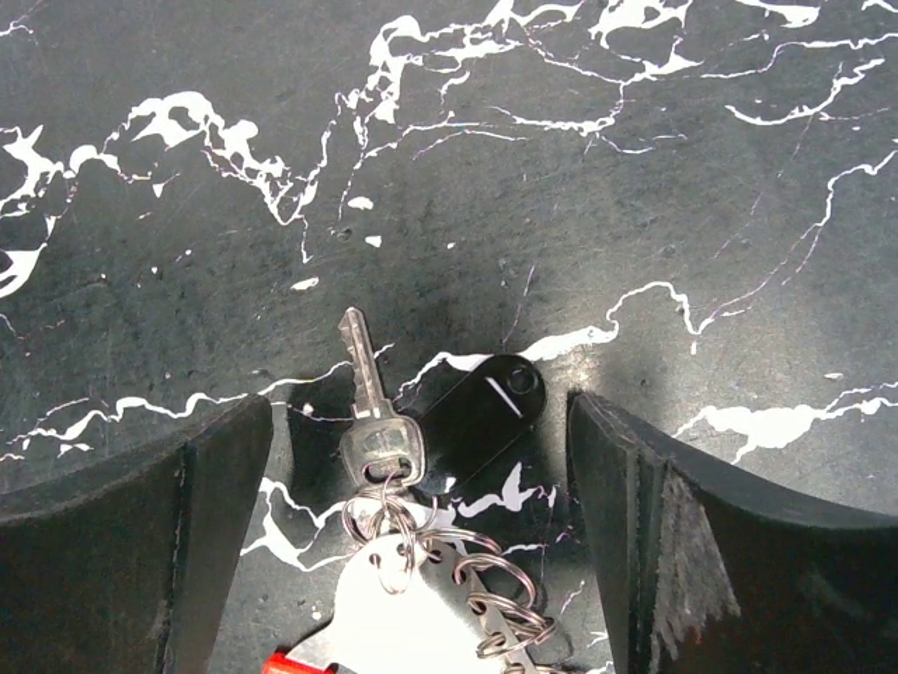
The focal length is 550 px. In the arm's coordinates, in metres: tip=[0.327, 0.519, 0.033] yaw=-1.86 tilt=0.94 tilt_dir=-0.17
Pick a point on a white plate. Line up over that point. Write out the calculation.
White plate: at (407, 624)
Going straight down, the gripper lands at: (425, 402)
Gap right in the image ≈ -0.006 m
Gap up in the image ≈ -0.064 m
Image right, in the arm's axes = (cos(yaw), sin(yaw)) = (cos(-1.86), sin(-1.86)) = (-0.285, -0.958)
Image up, in the arm's axes = (-sin(yaw), cos(yaw)) = (0.958, -0.285)
Move = gap right · image right + gap up · image up = -0.006 · (-0.285, -0.958) + (-0.064) · (0.958, -0.285) = (-0.060, 0.024) m
New position = tip + move = (0.327, 0.519) + (-0.060, 0.024) = (0.267, 0.543) m
Distance to move = √((-0.060)² + 0.024²) = 0.065 m
Lined up before the move (within 0.02 m)? 0.065 ≥ 0.02, so no
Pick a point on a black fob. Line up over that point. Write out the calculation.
Black fob: at (481, 413)
Going straight down, the gripper lands at: (425, 402)
Gap right in the image ≈ 0.016 m
Gap up in the image ≈ -0.004 m
Image right, in the arm's axes = (cos(yaw), sin(yaw)) = (cos(-1.86), sin(-1.86)) = (-0.285, -0.958)
Image up, in the arm's axes = (-sin(yaw), cos(yaw)) = (0.958, -0.285)
Move = gap right · image right + gap up · image up = 0.016 · (-0.285, -0.958) + (-0.004) · (0.958, -0.285) = (-0.008, -0.014) m
New position = tip + move = (0.327, 0.519) + (-0.008, -0.014) = (0.319, 0.505) m
Distance to move = √((-0.008)² + (-0.014)²) = 0.016 m
Lined up before the move (within 0.02 m)? 0.016 < 0.02, so yes
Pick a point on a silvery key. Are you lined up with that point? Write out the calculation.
Silvery key: at (366, 403)
Going straight down, the gripper lands at: (425, 402)
Gap right in the image ≈ -0.017 m
Gap up in the image ≈ -0.001 m
Image right, in the arm's axes = (cos(yaw), sin(yaw)) = (cos(-1.86), sin(-1.86)) = (-0.285, -0.958)
Image up, in the arm's axes = (-sin(yaw), cos(yaw)) = (0.958, -0.285)
Move = gap right · image right + gap up · image up = -0.017 · (-0.285, -0.958) + (-0.001) · (0.958, -0.285) = (0.004, 0.017) m
New position = tip + move = (0.327, 0.519) + (0.004, 0.017) = (0.331, 0.536) m
Distance to move = √(0.004² + 0.017²) = 0.017 m
Lined up (within 0.02 m)? 0.017 < 0.02, so yes
